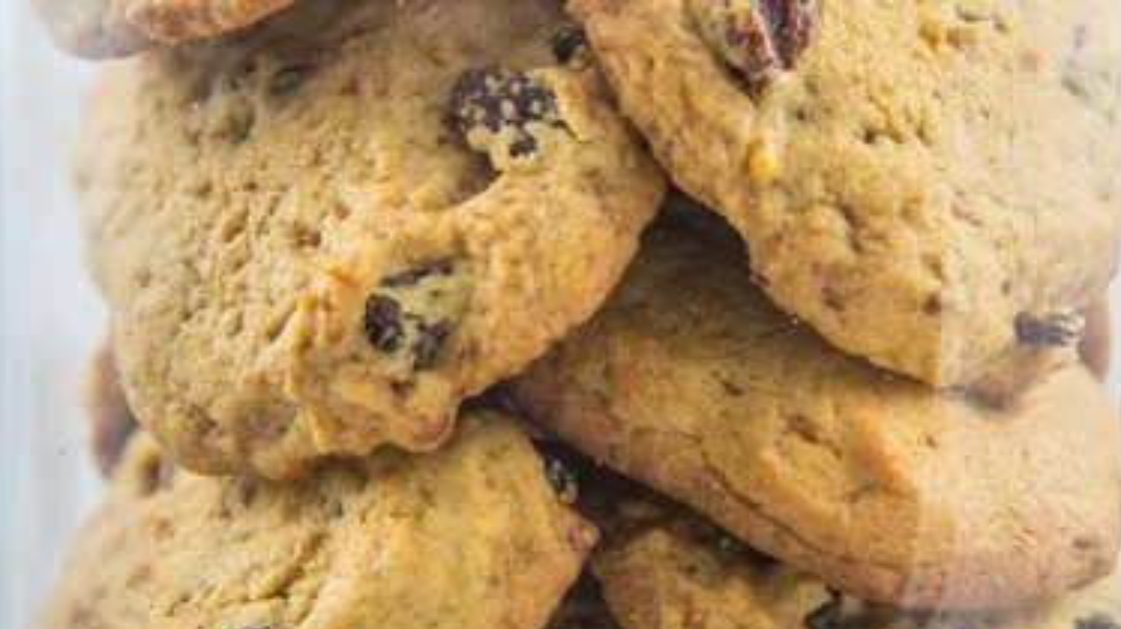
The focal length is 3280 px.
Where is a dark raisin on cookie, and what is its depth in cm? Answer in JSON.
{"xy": [502, 109], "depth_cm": 32.2}
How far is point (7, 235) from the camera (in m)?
0.379
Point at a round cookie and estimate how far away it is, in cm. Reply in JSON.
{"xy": [831, 441], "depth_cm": 33.1}
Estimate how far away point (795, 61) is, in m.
0.325
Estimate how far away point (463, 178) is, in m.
0.326
